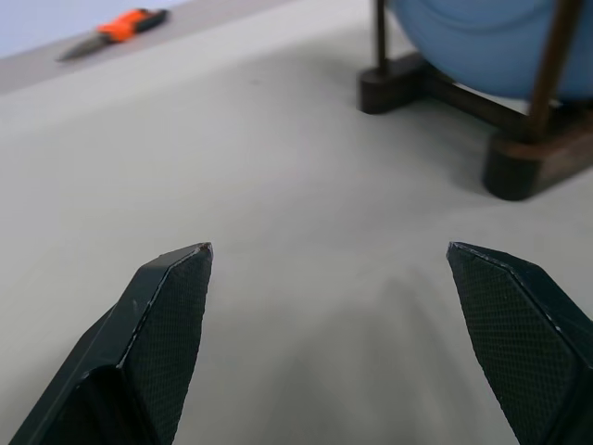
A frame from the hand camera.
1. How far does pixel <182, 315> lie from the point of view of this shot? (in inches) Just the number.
3
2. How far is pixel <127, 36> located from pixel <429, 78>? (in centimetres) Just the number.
40
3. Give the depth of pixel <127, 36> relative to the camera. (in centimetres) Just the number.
44
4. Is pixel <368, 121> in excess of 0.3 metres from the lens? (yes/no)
No
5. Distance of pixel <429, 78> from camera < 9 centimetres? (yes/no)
No
